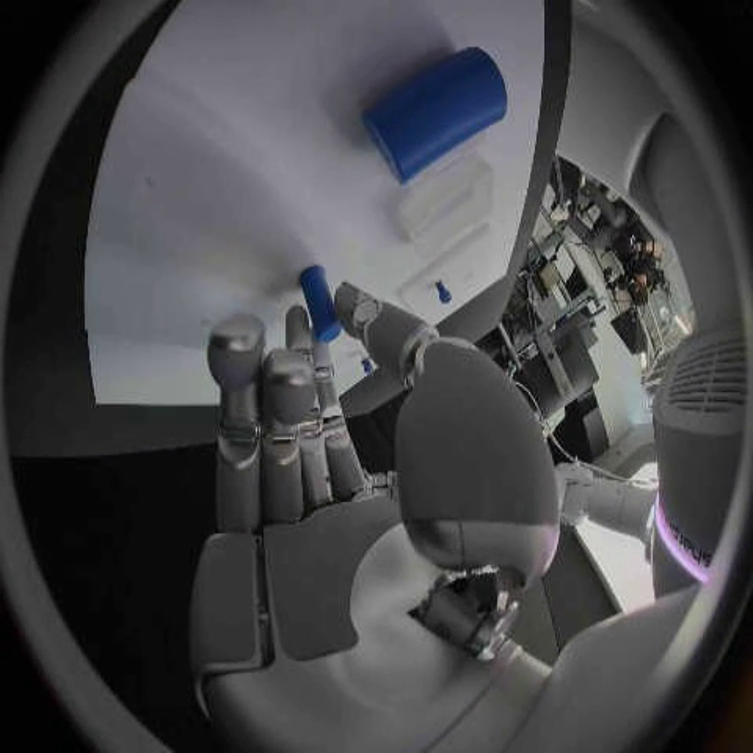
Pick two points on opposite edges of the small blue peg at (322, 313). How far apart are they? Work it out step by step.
Actual span ≈ 4.3 cm
Edge pixels: (309, 266), (330, 340)
Span in the image = sqrt((330 - 309)^2 + (340 - 266)^2) = 77 px
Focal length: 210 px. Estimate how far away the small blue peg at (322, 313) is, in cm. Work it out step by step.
Depth = focal length * actual span / span in the image = 210 * 4.3 / 77 = 11.7 cm
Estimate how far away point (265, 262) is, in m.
0.110
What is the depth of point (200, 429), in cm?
25.7
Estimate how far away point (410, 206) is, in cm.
12.7
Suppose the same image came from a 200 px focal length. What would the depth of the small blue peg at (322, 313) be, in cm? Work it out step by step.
Depth = focal length * actual span / span in the image = 200 * 4.3 / 77 = 11.2 cm
